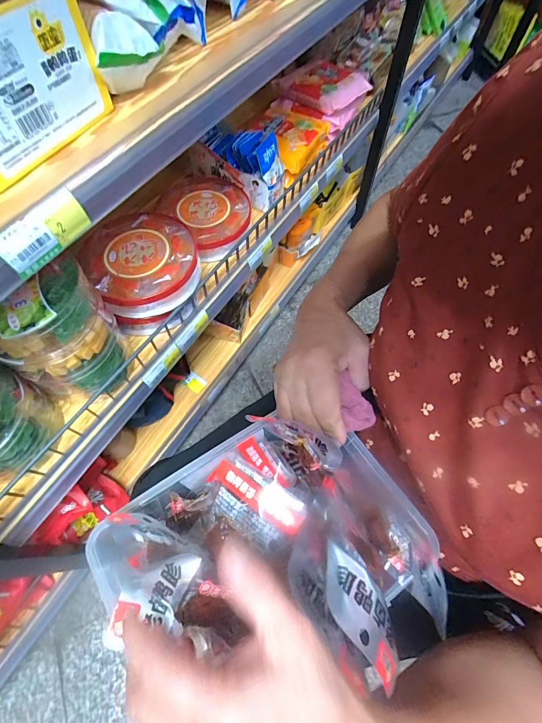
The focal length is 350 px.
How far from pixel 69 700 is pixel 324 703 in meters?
0.803

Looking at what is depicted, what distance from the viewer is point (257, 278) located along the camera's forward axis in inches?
34.02

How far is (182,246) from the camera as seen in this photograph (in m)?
0.547

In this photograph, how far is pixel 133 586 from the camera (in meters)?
0.234

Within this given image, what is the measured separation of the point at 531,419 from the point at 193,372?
0.733 metres

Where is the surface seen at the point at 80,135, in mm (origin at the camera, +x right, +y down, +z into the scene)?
(-180, -213, 328)

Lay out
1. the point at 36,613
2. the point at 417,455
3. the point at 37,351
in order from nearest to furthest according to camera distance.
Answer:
1. the point at 417,455
2. the point at 37,351
3. the point at 36,613

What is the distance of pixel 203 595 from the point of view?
23.2cm

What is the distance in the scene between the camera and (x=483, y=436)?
218 millimetres

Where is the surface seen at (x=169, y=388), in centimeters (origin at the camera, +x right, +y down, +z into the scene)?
(-23.4, 6.2, 79.9)

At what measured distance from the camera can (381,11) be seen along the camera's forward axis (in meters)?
0.886

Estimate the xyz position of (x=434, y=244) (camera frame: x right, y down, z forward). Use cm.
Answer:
(11.3, -8.1, 24.0)

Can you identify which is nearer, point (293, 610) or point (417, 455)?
point (293, 610)

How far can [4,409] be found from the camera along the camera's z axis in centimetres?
39.6

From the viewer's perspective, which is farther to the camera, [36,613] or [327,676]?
[36,613]

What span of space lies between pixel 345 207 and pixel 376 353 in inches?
37.45

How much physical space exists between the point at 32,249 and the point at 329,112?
0.712 meters

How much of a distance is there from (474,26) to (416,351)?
185.7 cm

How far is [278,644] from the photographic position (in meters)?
0.175

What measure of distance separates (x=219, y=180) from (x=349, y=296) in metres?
0.485

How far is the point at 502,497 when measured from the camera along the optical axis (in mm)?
206

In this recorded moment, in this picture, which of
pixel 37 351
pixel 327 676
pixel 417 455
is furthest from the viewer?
pixel 37 351

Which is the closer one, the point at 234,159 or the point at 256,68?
the point at 256,68
